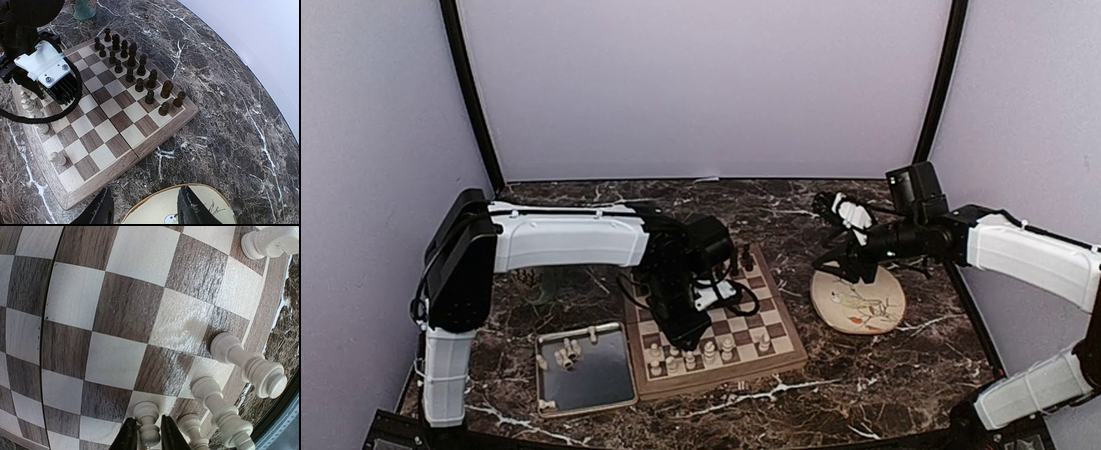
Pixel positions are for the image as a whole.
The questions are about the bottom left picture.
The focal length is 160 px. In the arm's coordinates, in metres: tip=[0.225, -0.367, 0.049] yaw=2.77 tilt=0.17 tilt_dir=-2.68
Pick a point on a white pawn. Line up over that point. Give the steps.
White pawn: pixel (146, 410)
Going straight down, the gripper lands at: (149, 423)
Error right in the picture ≈ -0.001 m
Error up in the picture ≈ 0.010 m
Picture right, in the arm's axes = (cos(yaw), sin(yaw)) = (cos(2.77), sin(2.77)) = (-0.932, 0.363)
Picture up, in the arm's axes = (-sin(yaw), cos(yaw)) = (-0.363, -0.932)
Move = error right * picture right + error up * picture up = -0.001 * (-0.932, 0.363) + 0.010 * (-0.363, -0.932) = (-0.003, -0.010) m
Goal = tip + move = (0.225, -0.367) + (-0.003, -0.010) = (0.222, -0.377) m
Length of the move = sqrt((-0.003)^2 + (-0.010)^2) = 0.010 m
Lined up before moving (within 0.02 m)? 0.010 < 0.02, so yes
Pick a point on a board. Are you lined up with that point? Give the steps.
Board: pixel (121, 305)
Going straight down, the gripper lands at: (149, 423)
Error right in the picture ≈ -0.012 m
Error up in the picture ≈ 0.072 m
Picture right, in the arm's axes = (cos(yaw), sin(yaw)) = (cos(2.77), sin(2.77)) = (-0.932, 0.363)
Picture up, in the arm's axes = (-sin(yaw), cos(yaw)) = (-0.363, -0.932)
Move = error right * picture right + error up * picture up = -0.012 * (-0.932, 0.363) + 0.072 * (-0.363, -0.932) = (-0.015, -0.071) m
Goal = tip + move = (0.225, -0.367) + (-0.015, -0.071) = (0.210, -0.438) m
Length of the move = sqrt((-0.015)^2 + (-0.071)^2) = 0.073 m
Lined up (within 0.02 m)? 0.073 >= 0.02, so no
